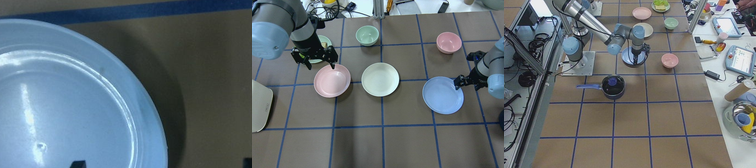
Question: Work out whether, in its camera frame, the gripper shifts up or down to point straight at the blue plate at (50,117).
Answer: up

Question: What's the horizontal offset of the blue plate at (50,117) from the tool tip in this view?
Answer: 3.3 inches left

Question: 1 inch forward along the gripper axis — would that still leave it short of the blue plate at (50,117)? Yes or no?
Answer: yes

